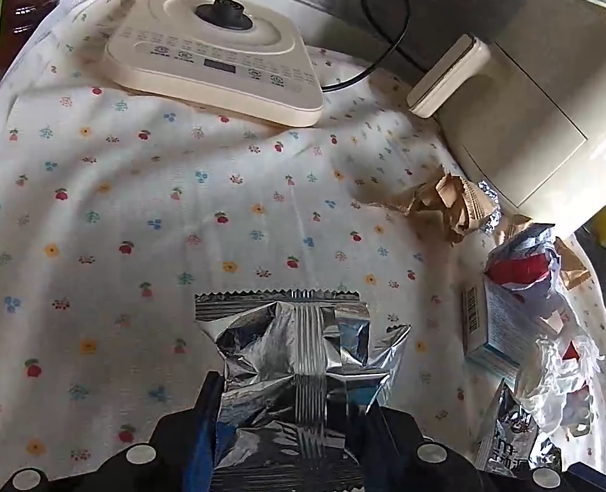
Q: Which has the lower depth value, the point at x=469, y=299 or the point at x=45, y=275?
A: The point at x=45, y=275.
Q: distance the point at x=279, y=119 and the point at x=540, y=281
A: About 21.9 cm.
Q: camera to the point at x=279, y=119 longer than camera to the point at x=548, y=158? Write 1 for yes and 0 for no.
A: 0
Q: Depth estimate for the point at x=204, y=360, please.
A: About 15.8 cm.
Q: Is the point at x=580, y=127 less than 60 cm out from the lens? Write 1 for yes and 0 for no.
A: 1
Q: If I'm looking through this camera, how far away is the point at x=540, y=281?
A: About 24.3 cm.
